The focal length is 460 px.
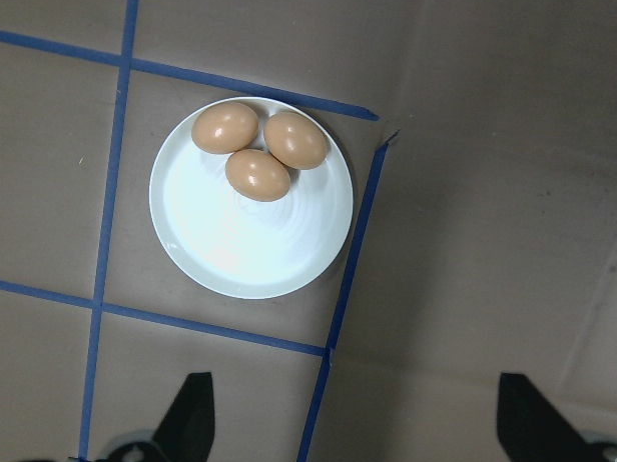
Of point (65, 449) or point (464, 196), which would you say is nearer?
point (464, 196)

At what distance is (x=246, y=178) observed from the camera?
15.14 inches

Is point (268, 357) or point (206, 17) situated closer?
point (206, 17)

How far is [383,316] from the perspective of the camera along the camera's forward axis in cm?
45.0

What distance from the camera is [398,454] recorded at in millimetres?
486

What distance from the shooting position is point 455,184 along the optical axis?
41.8 cm

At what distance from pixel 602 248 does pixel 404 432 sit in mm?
264

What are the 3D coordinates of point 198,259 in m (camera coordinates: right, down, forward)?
(-0.103, 0.027, 0.435)

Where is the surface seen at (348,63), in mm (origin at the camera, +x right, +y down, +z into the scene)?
(34, -144, 399)

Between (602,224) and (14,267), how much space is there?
22.02 inches

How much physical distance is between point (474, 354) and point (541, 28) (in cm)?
30.1

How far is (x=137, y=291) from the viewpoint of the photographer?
0.46 metres

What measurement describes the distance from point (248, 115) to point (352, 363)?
259mm

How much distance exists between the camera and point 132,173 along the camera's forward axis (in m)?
0.43

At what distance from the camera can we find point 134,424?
491 millimetres

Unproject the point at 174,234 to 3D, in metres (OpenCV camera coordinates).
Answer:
(-0.124, 0.003, 0.431)

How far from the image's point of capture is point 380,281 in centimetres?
44.2

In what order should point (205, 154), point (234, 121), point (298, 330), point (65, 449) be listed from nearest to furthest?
point (234, 121) < point (205, 154) < point (298, 330) < point (65, 449)

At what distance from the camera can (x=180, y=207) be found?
1.396 ft

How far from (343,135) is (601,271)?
272mm

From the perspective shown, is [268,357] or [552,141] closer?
[552,141]

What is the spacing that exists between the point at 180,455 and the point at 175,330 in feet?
1.22

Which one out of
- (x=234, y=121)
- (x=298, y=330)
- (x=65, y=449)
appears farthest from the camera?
(x=65, y=449)
